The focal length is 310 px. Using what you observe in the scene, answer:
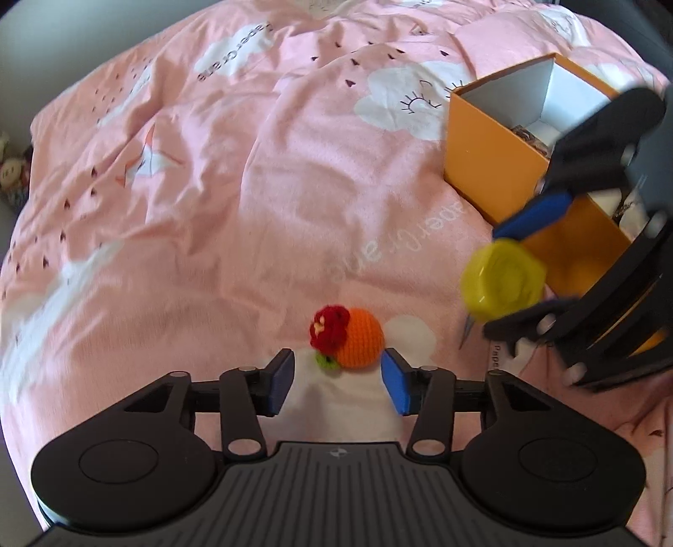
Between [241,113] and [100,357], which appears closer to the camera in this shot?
[100,357]

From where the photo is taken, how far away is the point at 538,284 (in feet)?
0.466

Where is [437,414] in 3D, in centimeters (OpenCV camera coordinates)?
(2.6, 3.4, 7.3)

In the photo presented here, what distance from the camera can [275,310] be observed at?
0.239 metres

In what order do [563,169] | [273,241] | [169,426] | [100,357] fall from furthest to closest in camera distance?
[273,241] → [100,357] → [563,169] → [169,426]

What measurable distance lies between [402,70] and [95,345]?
0.440 m

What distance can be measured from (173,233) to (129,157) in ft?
0.644

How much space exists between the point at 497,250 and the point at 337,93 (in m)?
0.279

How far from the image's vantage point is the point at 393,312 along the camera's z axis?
0.752 ft

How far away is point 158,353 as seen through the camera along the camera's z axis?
0.162 meters

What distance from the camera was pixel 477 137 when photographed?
0.708 feet

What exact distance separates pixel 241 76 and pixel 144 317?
43.0cm

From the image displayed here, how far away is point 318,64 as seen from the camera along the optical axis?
14.92 inches

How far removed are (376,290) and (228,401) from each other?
0.563 ft

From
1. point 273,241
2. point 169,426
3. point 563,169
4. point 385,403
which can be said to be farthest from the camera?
point 273,241

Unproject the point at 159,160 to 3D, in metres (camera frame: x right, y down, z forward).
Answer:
(-0.215, -0.149, 0.319)

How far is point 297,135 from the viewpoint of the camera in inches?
11.91

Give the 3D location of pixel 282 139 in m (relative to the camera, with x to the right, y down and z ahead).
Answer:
(-0.056, -0.149, 0.301)

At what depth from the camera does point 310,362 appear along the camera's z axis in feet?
0.692

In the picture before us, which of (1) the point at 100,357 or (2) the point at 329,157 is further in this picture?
(2) the point at 329,157

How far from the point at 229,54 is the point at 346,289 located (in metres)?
0.475

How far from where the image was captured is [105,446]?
0.164 feet

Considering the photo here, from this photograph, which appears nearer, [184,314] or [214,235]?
[184,314]
